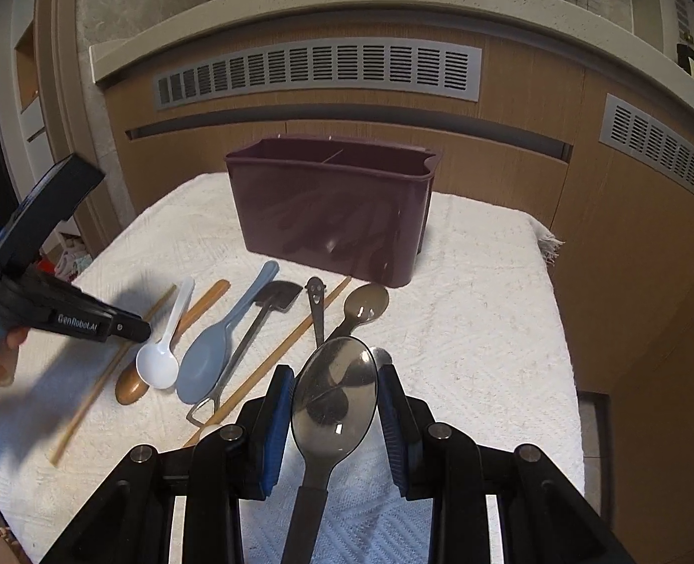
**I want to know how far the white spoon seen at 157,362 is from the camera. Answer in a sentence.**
That's 19 cm.

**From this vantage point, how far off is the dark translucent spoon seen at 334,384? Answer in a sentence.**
The depth is 11 cm.

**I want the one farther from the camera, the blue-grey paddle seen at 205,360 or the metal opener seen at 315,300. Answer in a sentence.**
The metal opener is farther.

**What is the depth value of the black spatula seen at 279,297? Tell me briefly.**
Looks like 25 cm.

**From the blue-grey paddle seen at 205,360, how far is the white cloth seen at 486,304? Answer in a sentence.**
It comes to 23 cm.

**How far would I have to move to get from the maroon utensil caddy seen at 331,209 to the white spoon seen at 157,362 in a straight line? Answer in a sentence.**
They're about 18 cm apart.

